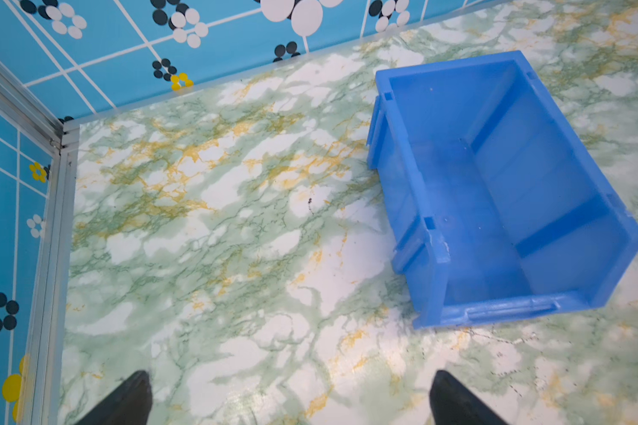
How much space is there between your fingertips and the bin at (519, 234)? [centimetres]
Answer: 34.0
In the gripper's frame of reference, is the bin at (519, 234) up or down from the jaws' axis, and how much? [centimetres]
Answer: down: 6.6
